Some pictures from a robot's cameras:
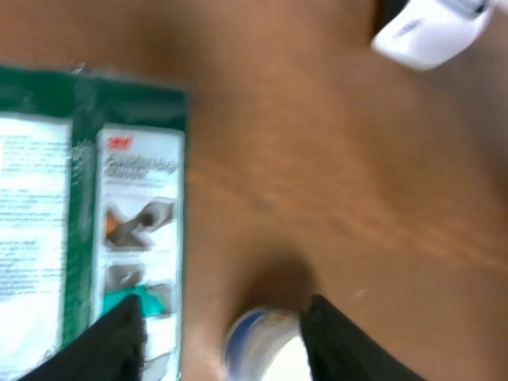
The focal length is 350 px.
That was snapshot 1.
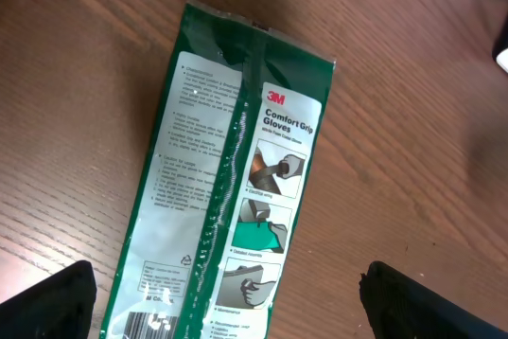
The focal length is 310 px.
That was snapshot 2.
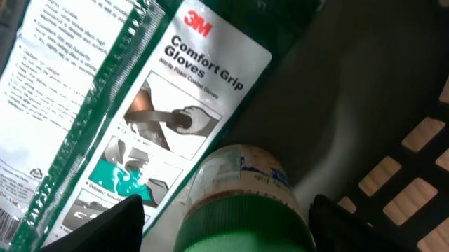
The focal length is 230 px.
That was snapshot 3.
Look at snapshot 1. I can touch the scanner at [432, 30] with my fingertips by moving 19.9 cm right, 6.7 cm up and 28.8 cm forward.
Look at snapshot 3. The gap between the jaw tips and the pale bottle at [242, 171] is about 1.7 cm.
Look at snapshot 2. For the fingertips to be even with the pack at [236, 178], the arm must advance 14.1 cm.
